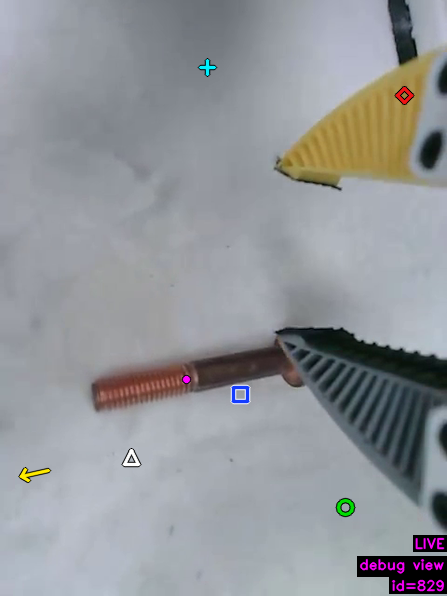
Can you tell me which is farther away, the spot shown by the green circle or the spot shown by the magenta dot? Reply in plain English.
Of the pair the spot shown by the green circle and the spot shown by the magenta dot, the one farther out is the spot shown by the green circle.

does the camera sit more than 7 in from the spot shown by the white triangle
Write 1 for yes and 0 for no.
0

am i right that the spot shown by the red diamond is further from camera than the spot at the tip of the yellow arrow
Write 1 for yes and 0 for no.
0

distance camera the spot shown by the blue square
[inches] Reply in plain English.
From where the picture was taken, the spot shown by the blue square is about 5.7 in away.

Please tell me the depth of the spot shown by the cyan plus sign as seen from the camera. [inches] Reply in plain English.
Measured from the camera, the spot shown by the cyan plus sign is 5.7 in away.

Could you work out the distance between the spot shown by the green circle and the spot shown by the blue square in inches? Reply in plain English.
The distance separating the spot shown by the green circle and the spot shown by the blue square is roughly 2.6 in.

